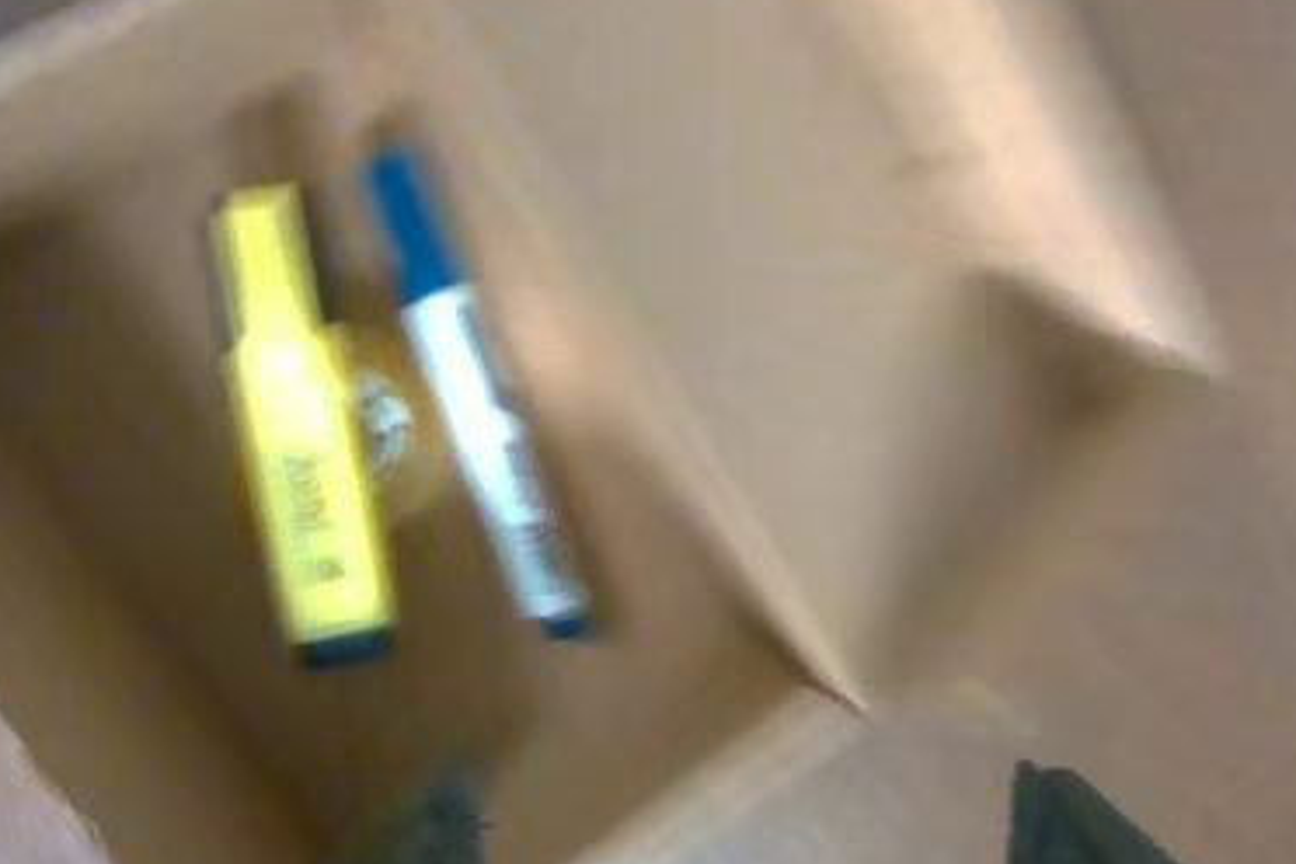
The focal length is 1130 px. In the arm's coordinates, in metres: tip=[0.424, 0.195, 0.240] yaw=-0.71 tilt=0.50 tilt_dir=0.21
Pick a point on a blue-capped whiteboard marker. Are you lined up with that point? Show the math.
Blue-capped whiteboard marker: at (489, 433)
Where the gripper would land: (492, 499)
Error right in the image ~ -0.001 m
Error up in the image ~ 0.019 m
Image right, in the arm's axes = (cos(yaw), sin(yaw)) = (cos(-0.71), sin(-0.71)) = (0.758, -0.652)
Image up, in the arm's axes = (-sin(yaw), cos(yaw)) = (0.652, 0.758)
Move = error right * image right + error up * image up = -0.001 * (0.758, -0.652) + 0.019 * (0.652, 0.758) = (0.012, 0.015) m
Goal = tip + move = (0.424, 0.195) + (0.012, 0.015) = (0.436, 0.210) m
Distance to move = sqrt(0.012**2 + 0.015**2) = 0.019 m
Lined up (within 0.02 m)? 0.019 < 0.02, so yes
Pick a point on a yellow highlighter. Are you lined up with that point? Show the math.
Yellow highlighter: at (311, 492)
Where the gripper would land: (492, 499)
Error right in the image ~ -0.046 m
Error up in the image ~ 0.006 m
Image right, in the arm's axes = (cos(yaw), sin(yaw)) = (cos(-0.71), sin(-0.71)) = (0.758, -0.652)
Image up, in the arm's axes = (-sin(yaw), cos(yaw)) = (0.652, 0.758)
Move = error right * image right + error up * image up = -0.046 * (0.758, -0.652) + 0.006 * (0.652, 0.758) = (-0.031, 0.035) m
Goal = tip + move = (0.424, 0.195) + (-0.031, 0.035) = (0.393, 0.230) m
Distance to move = sqrt((-0.031)**2 + 0.035**2) = 0.047 m
Lined up (within 0.02 m)? 0.047 >= 0.02, so no
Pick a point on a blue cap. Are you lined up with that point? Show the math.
Blue cap: at (395, 172)
Where the gripper would land: (492, 499)
Error right in the image ~ -0.026 m
Error up in the image ~ 0.092 m
Image right, in the arm's axes = (cos(yaw), sin(yaw)) = (cos(-0.71), sin(-0.71)) = (0.758, -0.652)
Image up, in the arm's axes = (-sin(yaw), cos(yaw)) = (0.652, 0.758)
Move = error right * image right + error up * image up = -0.026 * (0.758, -0.652) + 0.092 * (0.652, 0.758) = (0.040, 0.087) m
Goal = tip + move = (0.424, 0.195) + (0.040, 0.087) = (0.464, 0.282) m
Distance to move = sqrt(0.040**2 + 0.087**2) = 0.096 m
Lined up (within 0.02 m)? 0.096 >= 0.02, so no
